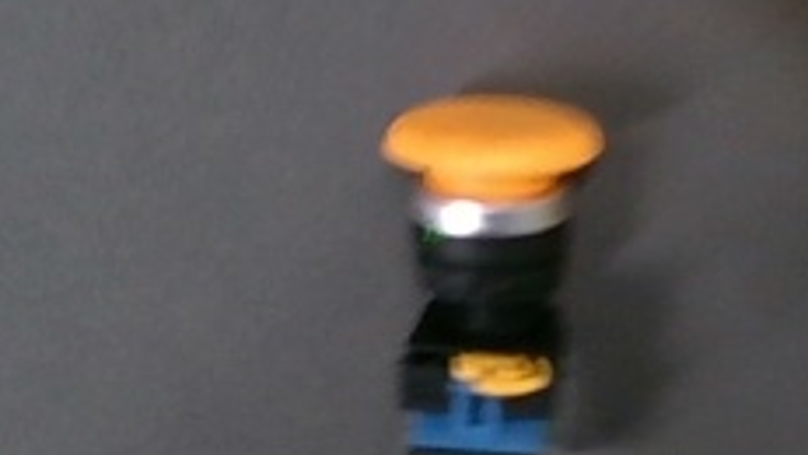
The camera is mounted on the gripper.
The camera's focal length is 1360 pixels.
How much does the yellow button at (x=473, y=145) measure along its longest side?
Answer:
4.0 centimetres
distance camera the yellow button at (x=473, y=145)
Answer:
24.0 centimetres
